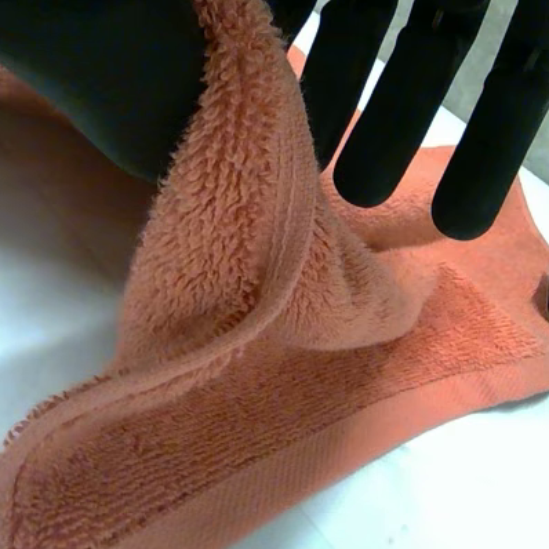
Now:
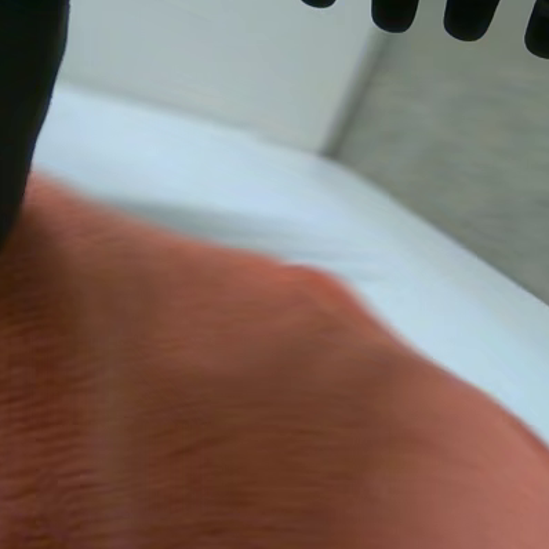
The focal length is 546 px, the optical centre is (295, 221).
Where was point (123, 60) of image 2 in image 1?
out of view
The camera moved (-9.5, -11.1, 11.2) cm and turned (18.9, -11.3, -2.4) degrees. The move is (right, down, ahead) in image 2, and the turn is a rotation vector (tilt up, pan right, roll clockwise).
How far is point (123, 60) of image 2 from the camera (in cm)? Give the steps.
In image 1: out of view, so can't triangulate
Depth by eye: about 61.8 cm
